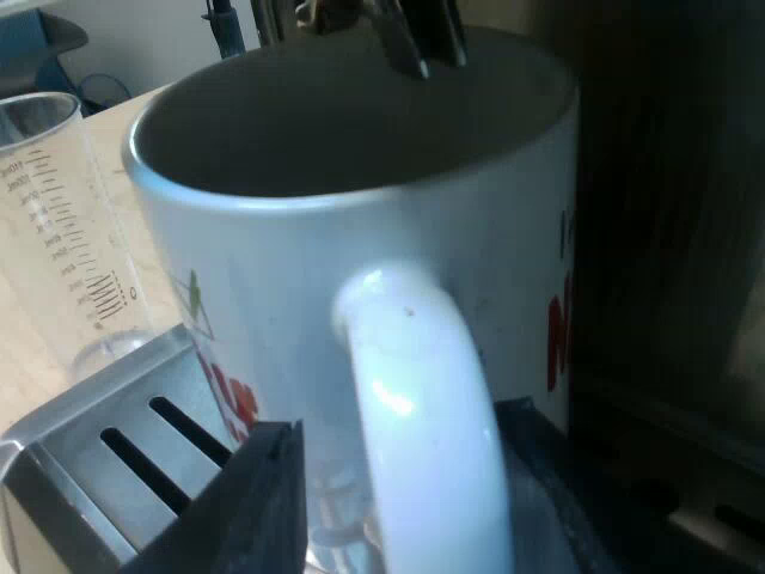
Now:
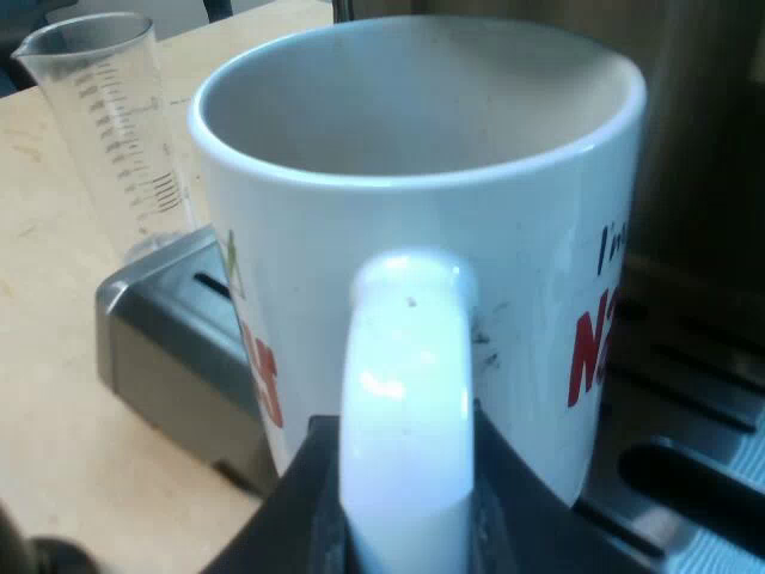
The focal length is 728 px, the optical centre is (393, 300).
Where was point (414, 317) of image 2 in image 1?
moved
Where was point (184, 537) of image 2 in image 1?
out of view
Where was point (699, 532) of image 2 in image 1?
out of view
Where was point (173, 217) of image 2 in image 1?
[130, 313]
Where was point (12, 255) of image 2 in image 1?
out of view
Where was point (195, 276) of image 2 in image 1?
[108, 432]
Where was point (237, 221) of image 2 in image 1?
moved
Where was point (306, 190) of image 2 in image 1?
moved
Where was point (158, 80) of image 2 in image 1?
[102, 164]
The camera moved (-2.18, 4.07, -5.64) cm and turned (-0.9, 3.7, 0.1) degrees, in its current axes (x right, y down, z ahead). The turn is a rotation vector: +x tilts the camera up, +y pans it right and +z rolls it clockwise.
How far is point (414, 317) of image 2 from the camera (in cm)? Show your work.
In image 1: it moved, so can't triangulate
Depth ≈ 10.2 cm
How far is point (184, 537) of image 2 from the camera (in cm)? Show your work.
In image 1: out of view, so can't triangulate
Depth ≈ 23.1 cm
